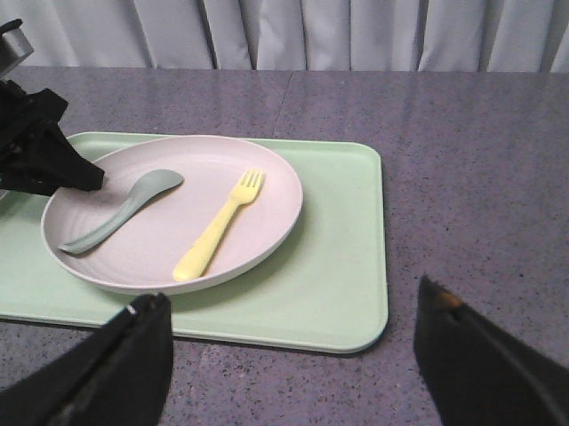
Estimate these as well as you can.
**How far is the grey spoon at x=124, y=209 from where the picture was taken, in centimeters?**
Roughly 42.5 centimeters from the viewpoint.

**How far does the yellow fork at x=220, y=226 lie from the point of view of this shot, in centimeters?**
Around 39.4 centimeters.

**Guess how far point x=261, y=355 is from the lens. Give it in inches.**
About 11.9 inches.

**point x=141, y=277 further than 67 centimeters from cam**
No

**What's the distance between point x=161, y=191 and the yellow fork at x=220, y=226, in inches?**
That's roughly 3.1 inches.

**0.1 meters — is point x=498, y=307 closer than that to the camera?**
No

